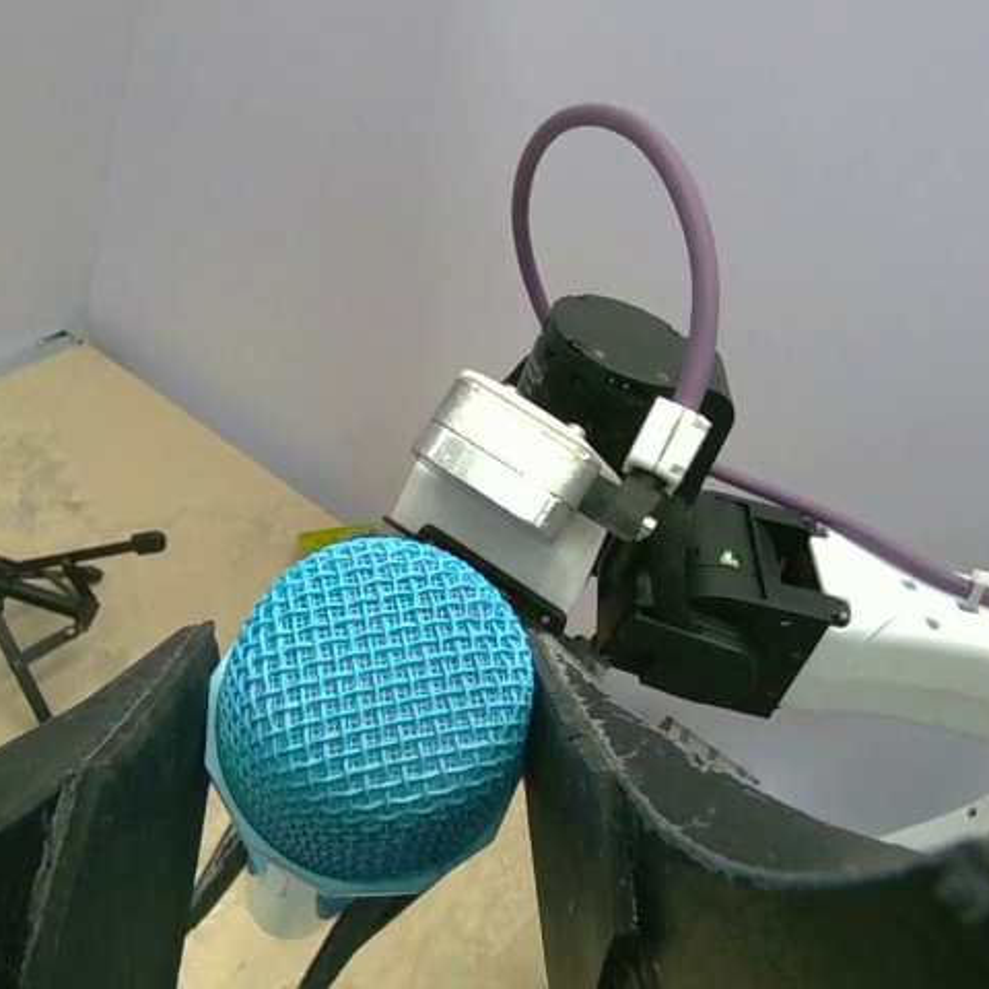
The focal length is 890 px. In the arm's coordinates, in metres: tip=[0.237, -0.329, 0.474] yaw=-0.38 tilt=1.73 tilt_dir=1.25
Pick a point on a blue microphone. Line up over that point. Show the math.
Blue microphone: at (373, 678)
Going straight down, the gripper lands at: (367, 647)
Gap right in the image ≈ -0.004 m
Gap up in the image ≈ -0.021 m
Image right, in the arm's axes = (cos(yaw), sin(yaw)) = (cos(-0.38), sin(-0.38)) = (0.929, -0.371)
Image up, in the arm's axes = (-sin(yaw), cos(yaw)) = (0.371, 0.929)
Move = gap right · image right + gap up · image up = -0.004 · (0.929, -0.371) + (-0.021) · (0.371, 0.929) = (-0.012, -0.018) m
Goal = tip + move = (0.237, -0.329) + (-0.012, -0.018) = (0.225, -0.347) m
Distance to move = √((-0.012)² + (-0.018)²) = 0.022 m
Already lined up (within 0.02 m)? 0.022 ≥ 0.02, so no
